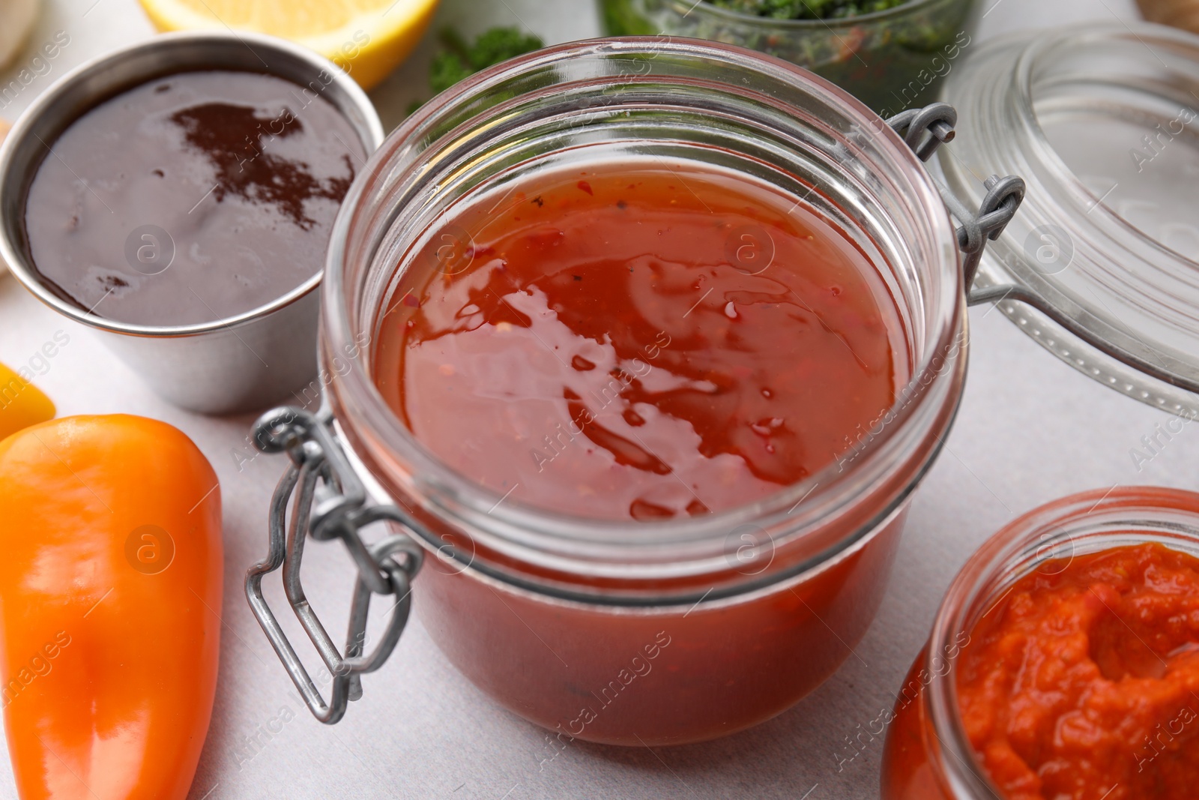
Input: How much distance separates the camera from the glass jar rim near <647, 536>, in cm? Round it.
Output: About 22 cm from the camera.
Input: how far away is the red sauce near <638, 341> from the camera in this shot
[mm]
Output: It's about 250 mm away.
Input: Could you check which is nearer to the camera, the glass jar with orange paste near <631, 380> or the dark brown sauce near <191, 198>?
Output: the glass jar with orange paste
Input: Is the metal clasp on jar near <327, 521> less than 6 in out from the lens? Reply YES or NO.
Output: NO
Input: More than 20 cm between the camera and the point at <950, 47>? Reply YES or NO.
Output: YES
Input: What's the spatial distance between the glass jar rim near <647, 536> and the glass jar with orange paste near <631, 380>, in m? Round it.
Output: 0.04 m or so.
